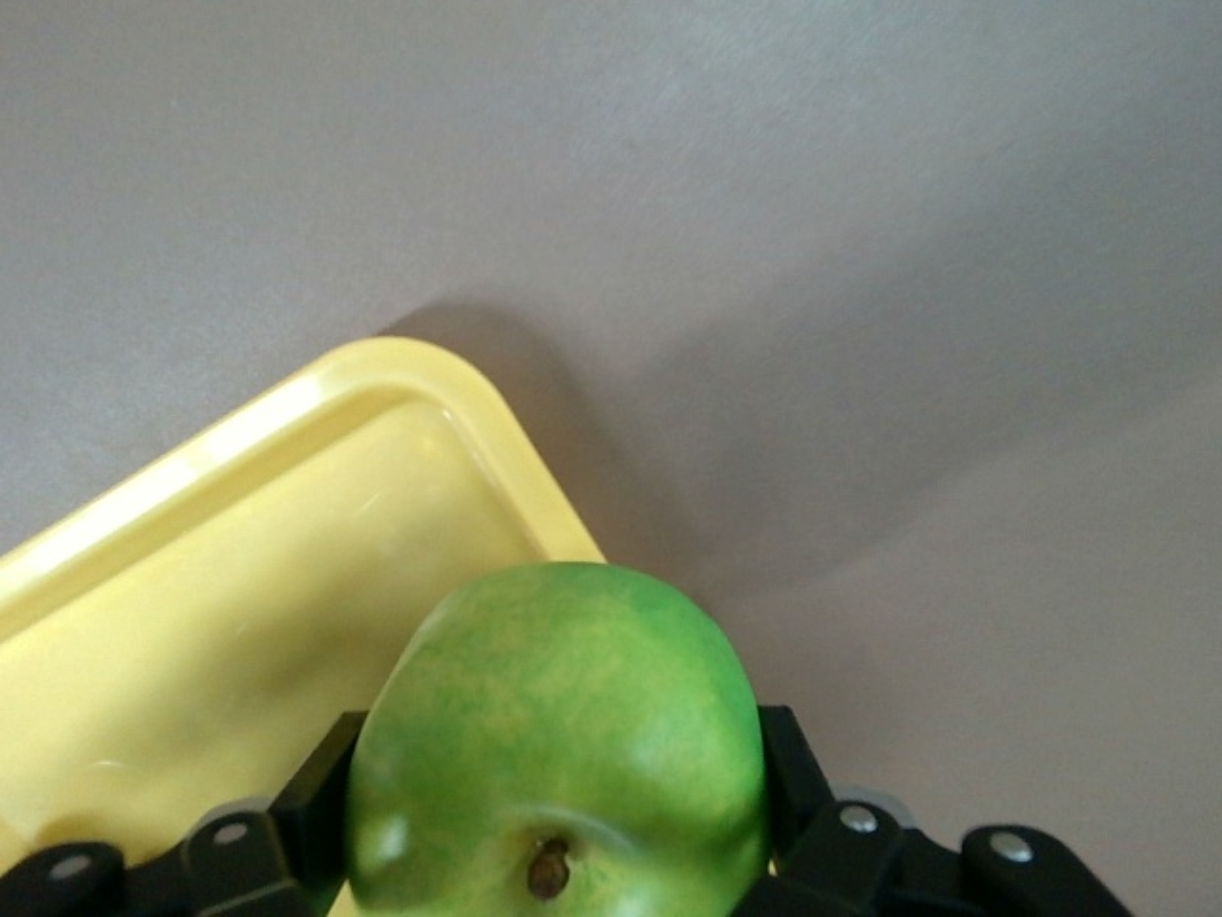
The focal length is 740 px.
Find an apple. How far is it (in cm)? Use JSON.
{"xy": [556, 747], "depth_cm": 11.4}
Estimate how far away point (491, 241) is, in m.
0.224
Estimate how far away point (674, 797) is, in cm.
11.5
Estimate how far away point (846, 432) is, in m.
0.242
